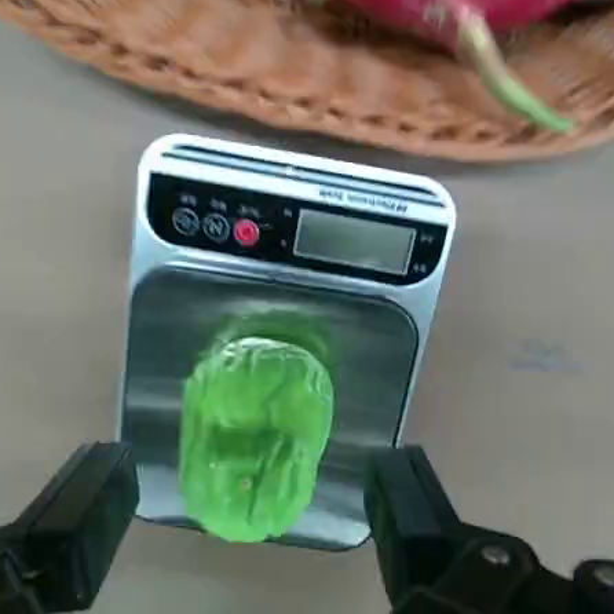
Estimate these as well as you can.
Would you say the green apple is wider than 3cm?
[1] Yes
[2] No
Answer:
[1] Yes
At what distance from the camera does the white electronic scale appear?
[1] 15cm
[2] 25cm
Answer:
[2] 25cm
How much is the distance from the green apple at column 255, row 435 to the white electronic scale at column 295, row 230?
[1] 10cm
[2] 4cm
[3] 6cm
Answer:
[1] 10cm
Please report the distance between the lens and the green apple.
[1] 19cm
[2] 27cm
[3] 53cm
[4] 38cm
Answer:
[1] 19cm
